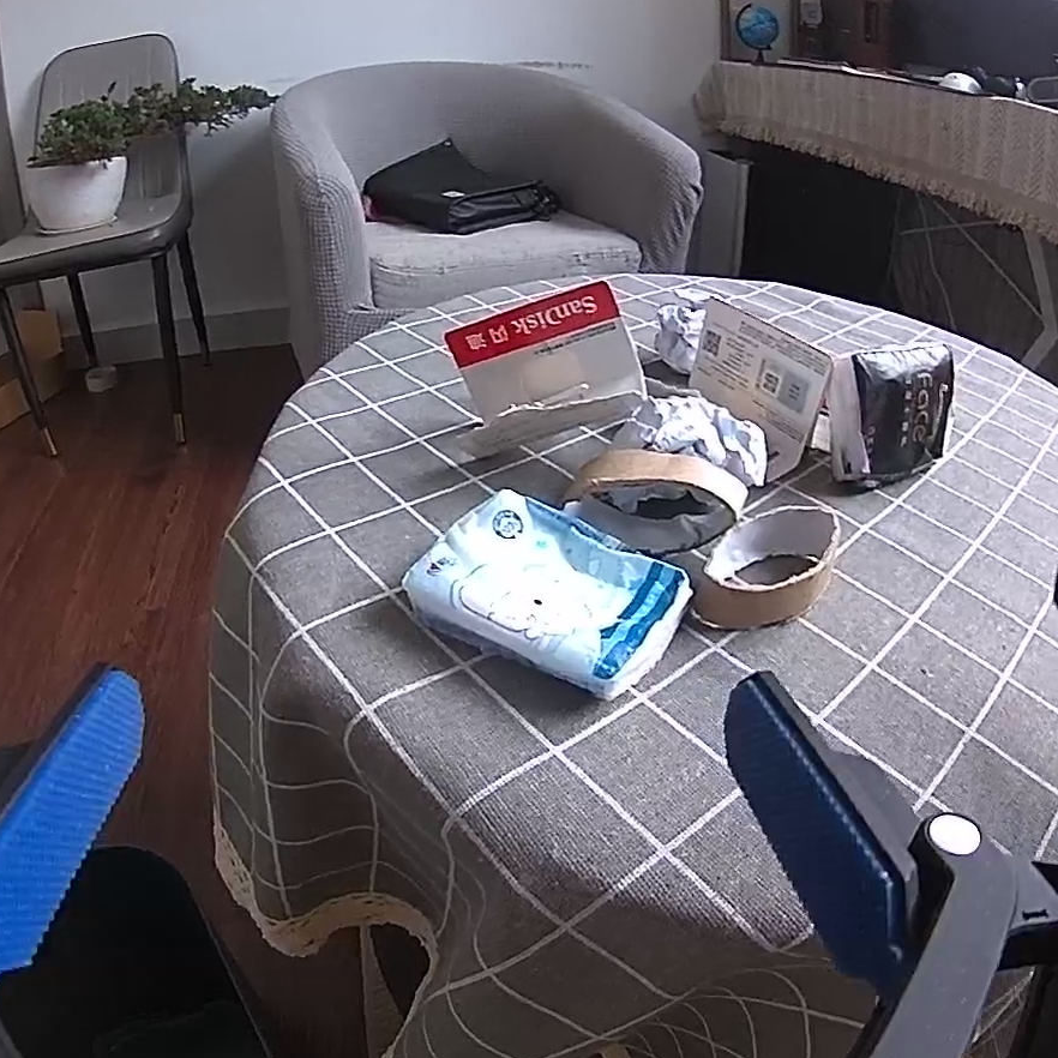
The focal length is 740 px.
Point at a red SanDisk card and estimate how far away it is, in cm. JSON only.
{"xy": [549, 362], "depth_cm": 30.8}
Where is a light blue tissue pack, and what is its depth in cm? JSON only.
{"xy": [549, 590], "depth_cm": 21.5}
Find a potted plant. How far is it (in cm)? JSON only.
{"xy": [88, 164], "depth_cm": 121.7}
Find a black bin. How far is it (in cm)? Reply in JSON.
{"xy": [148, 1016], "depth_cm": 47.9}
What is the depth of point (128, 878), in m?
0.397
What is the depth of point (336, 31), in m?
1.448
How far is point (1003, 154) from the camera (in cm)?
74.2
